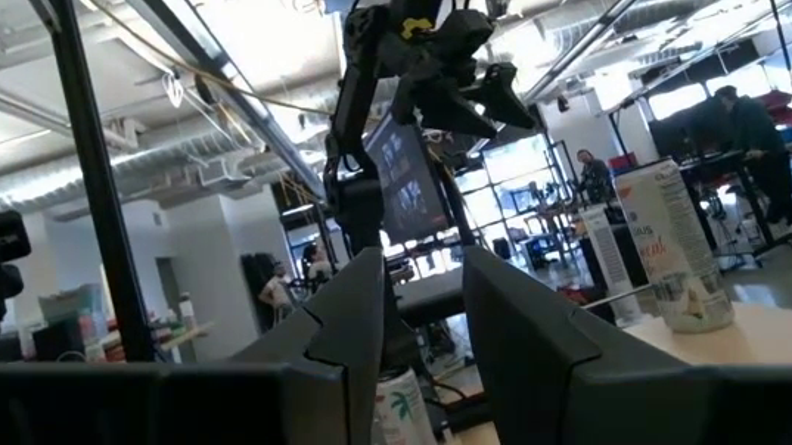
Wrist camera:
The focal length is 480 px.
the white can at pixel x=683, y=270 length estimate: 152 mm.
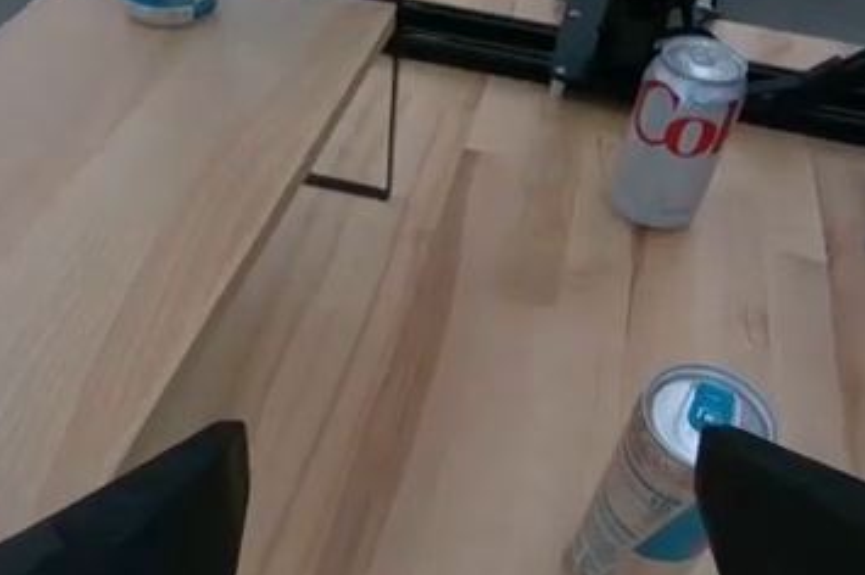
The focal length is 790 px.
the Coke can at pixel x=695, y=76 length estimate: 129 mm.
